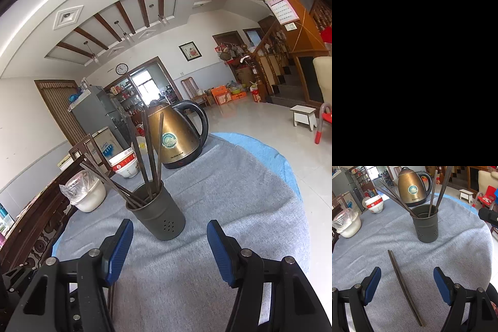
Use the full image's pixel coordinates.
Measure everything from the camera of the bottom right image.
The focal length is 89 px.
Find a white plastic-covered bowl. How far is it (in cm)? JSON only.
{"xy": [349, 223], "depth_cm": 40.2}
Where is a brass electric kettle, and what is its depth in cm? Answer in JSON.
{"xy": [414, 187], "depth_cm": 38.7}
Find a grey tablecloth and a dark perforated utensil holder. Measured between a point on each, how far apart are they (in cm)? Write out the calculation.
Grey tablecloth: at (457, 250), depth ≈ 23.4 cm
Dark perforated utensil holder: at (425, 224), depth ≈ 22.5 cm
Gap in the image plane ≈ 12.4 cm
Depth gap = 23.4 - 22.5 = 0.9 cm
Total distance = √(gap in the image plane² + depth gap²) = √(12.4² + 0.9²) = 12.4 cm
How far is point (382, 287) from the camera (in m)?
0.228
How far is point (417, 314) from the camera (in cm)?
15.8
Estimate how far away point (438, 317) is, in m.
0.141
